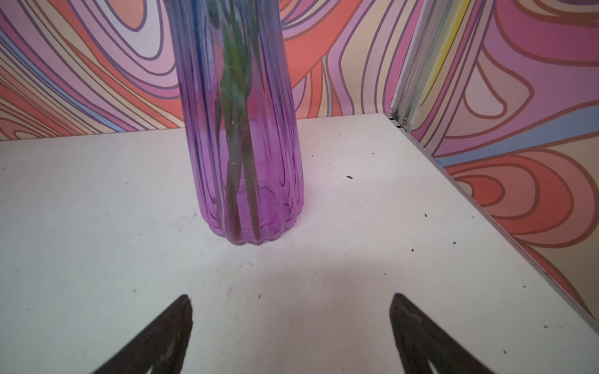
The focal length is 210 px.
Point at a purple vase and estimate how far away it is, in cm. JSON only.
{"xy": [227, 35], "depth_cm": 11.1}
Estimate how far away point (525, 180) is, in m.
0.246
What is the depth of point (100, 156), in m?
0.311
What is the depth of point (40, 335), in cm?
15.6
